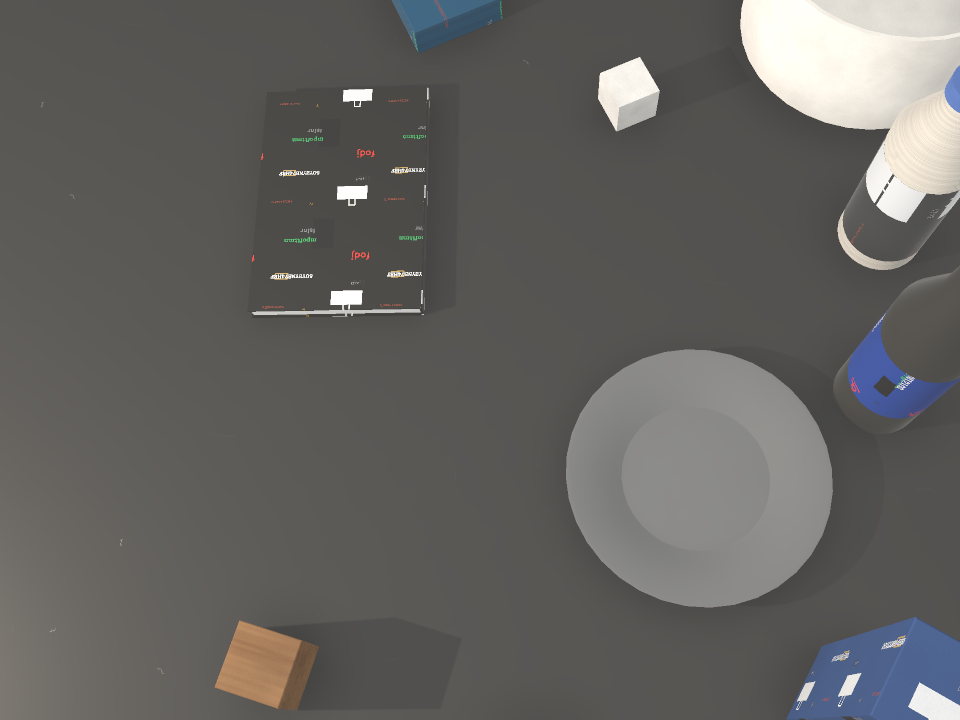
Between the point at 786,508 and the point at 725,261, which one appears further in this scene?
the point at 725,261

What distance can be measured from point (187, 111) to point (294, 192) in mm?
132

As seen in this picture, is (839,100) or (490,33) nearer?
(839,100)

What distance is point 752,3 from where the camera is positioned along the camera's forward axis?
31.52 inches

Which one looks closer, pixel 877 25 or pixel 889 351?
pixel 889 351

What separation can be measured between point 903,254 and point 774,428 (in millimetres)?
161

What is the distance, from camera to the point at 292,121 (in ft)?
2.74

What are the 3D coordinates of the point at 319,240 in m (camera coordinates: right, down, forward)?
(-0.123, -0.092, 0.796)

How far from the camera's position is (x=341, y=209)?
2.638 feet

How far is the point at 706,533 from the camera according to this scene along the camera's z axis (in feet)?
2.34

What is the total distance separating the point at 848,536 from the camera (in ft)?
2.33

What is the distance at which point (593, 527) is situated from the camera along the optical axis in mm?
707

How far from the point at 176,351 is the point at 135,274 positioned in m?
0.08

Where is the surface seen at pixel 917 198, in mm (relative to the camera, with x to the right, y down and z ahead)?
(284, -105, 673)

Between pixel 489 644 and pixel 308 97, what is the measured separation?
0.45 m

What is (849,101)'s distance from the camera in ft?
2.57

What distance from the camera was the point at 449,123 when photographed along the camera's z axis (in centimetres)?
84.0
